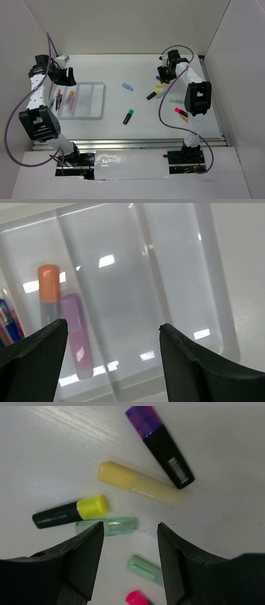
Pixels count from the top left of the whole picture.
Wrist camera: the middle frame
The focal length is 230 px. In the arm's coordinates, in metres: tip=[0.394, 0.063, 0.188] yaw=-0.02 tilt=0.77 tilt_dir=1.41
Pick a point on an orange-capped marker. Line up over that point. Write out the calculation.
Orange-capped marker: at (48, 283)
Where the gripper would land: (100, 298)
Offset right in the image ~ -0.064 m
Offset up in the image ~ 0.021 m
Image right, in the arm's axes = (cos(yaw), sin(yaw)) = (cos(-0.02), sin(-0.02)) = (1.000, -0.020)
Image up, in the arm's axes = (-sin(yaw), cos(yaw)) = (0.020, 1.000)
Move = offset right * image right + offset up * image up = -0.064 * (1.000, -0.020) + 0.021 * (0.020, 1.000) = (-0.064, 0.022) m
New position = tip + move = (0.394, 0.063) + (-0.064, 0.022) = (0.330, 0.085) m
Length of the move = sqrt((-0.064)**2 + 0.022**2) = 0.068 m
Lined up before the move (within 0.02 m)? 0.068 >= 0.02, so no
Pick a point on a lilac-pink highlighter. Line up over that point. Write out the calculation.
Lilac-pink highlighter: at (77, 345)
Where the gripper would land: (100, 298)
Offset right in the image ~ -0.032 m
Offset up in the image ~ -0.065 m
Image right, in the arm's axes = (cos(yaw), sin(yaw)) = (cos(-0.02), sin(-0.02)) = (1.000, -0.020)
Image up, in the arm's axes = (-sin(yaw), cos(yaw)) = (0.020, 1.000)
Move = offset right * image right + offset up * image up = -0.032 * (1.000, -0.020) + (-0.065) * (0.020, 1.000) = (-0.033, -0.064) m
New position = tip + move = (0.394, 0.063) + (-0.033, -0.064) = (0.361, -0.001) m
Length of the move = sqrt((-0.033)**2 + (-0.064)**2) = 0.072 m
Lined up before the move (within 0.02 m)? 0.072 >= 0.02, so no
